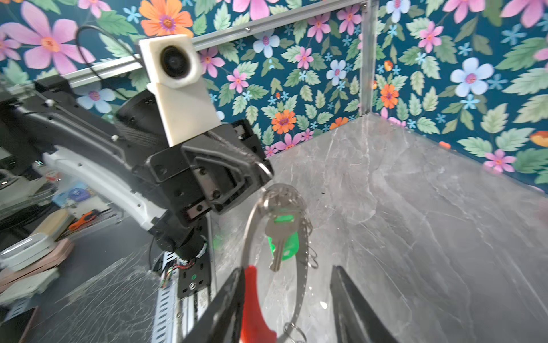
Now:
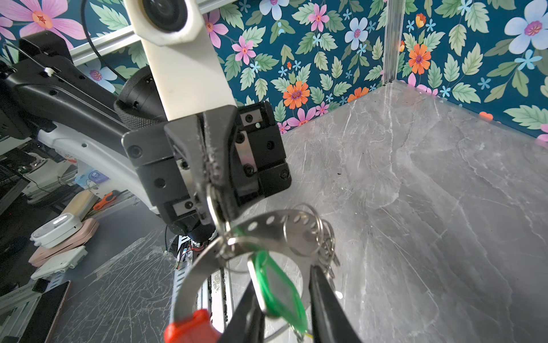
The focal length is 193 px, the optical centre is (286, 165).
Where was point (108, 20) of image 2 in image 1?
[113, 48]
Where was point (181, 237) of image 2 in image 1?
[166, 255]
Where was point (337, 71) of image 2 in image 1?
[320, 102]
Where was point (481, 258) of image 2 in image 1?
[445, 266]
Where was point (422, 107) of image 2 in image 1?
[393, 136]
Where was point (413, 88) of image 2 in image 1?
[385, 120]
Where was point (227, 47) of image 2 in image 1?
[222, 77]
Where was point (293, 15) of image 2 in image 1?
[282, 55]
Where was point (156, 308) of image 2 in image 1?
[137, 330]
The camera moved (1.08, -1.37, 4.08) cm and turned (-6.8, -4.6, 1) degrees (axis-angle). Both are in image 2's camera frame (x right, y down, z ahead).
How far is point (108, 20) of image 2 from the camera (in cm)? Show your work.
Match in image 1: (113, 48)
Lens distortion: small, but non-square pixels can throw off triangulation
Depth by eye ≈ 44.5 cm
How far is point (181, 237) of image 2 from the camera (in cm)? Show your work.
Match in image 1: (166, 255)
Lens distortion: small
With the camera's turn undone = (166, 255) rotated by (6.8, 4.6, -1) degrees = (193, 227)
Parallax in x = 193 - 181 = 12 px
Pixels from centre = 193 - 286 = -93 px
Depth = (focal length · move right - pixels from centre · move ahead) / parallax = (193 · 1.08 - (-93) · 4.08) / 12 = (208.44 - (-379.44)) / 12 = 587.88 / 12 = 49.0 cm
